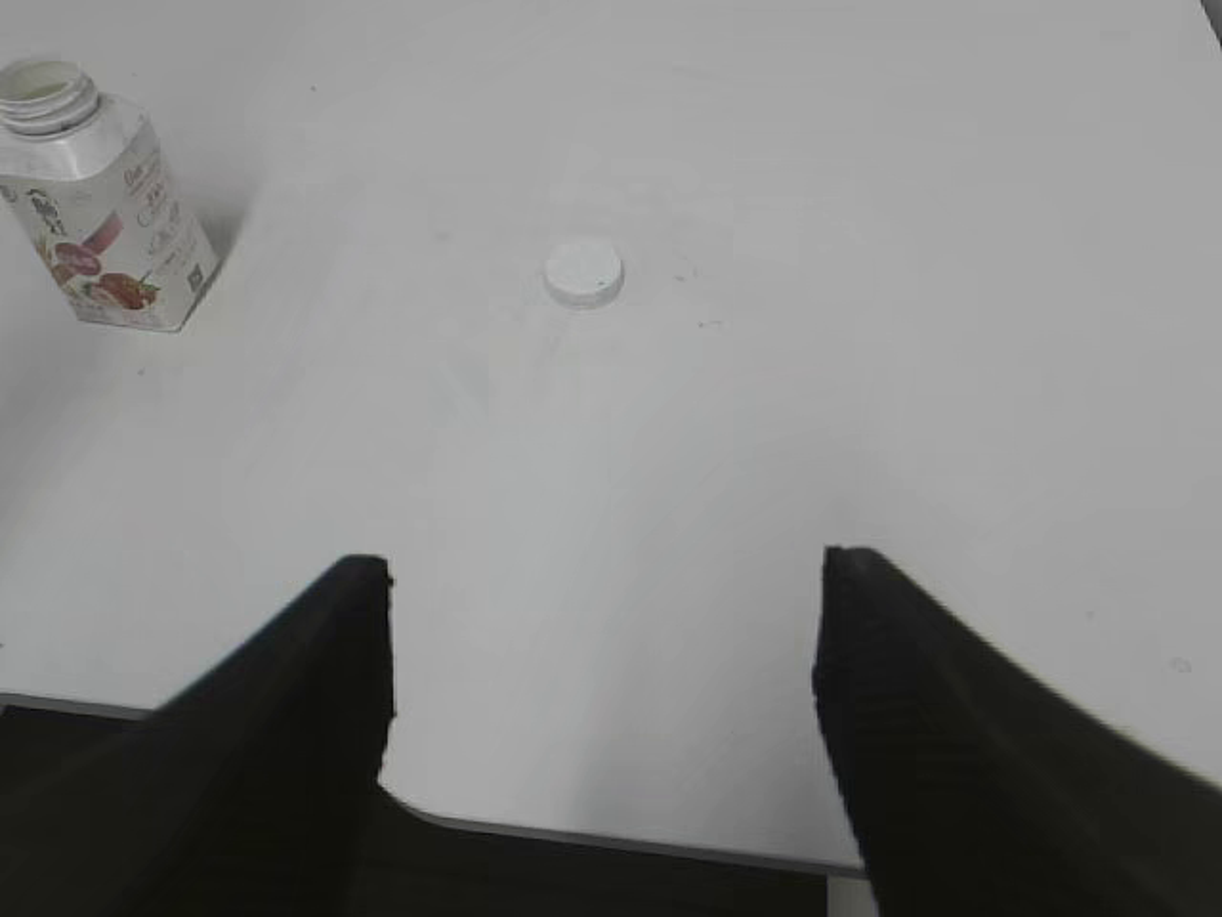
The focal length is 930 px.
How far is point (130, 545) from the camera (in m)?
0.393
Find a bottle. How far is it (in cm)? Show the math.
Pixel: (86, 182)
Endpoints: (28, 60), (159, 330)
Apparent span = √((159 - 28)² + (330 - 60)²) = 300 px
True span ≈ 12.9 cm
Distance from the camera = focal length · true span / apparent span = 930 · 12.9 / 300 = 40.0 cm
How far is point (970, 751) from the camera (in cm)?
7.7
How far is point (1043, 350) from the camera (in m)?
0.445
